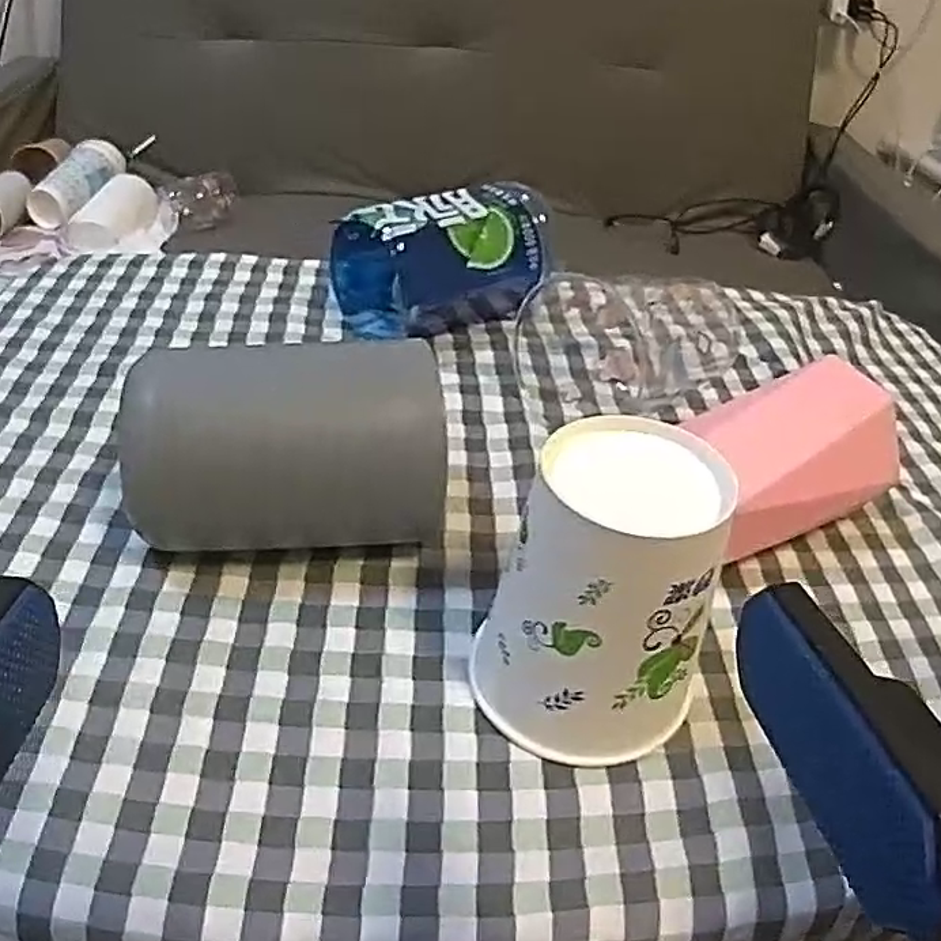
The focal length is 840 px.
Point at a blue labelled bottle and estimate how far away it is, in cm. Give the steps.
Position in the image: (442, 257)
Edge pixels: (329, 285), (545, 242)
Apparent size = √((545 − 329)² + (285 − 242)²) = 220 px
True size ≈ 11.1 cm
Distance from the camera = focal length × true size / apparent size = 840 × 11.1 / 220 = 42.4 cm
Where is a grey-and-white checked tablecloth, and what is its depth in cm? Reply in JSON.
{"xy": [293, 781], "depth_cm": 20.2}
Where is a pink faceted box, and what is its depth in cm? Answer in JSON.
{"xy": [802, 457], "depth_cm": 26.8}
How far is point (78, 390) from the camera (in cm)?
35.8
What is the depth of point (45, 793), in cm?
18.6
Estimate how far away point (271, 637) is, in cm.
24.7
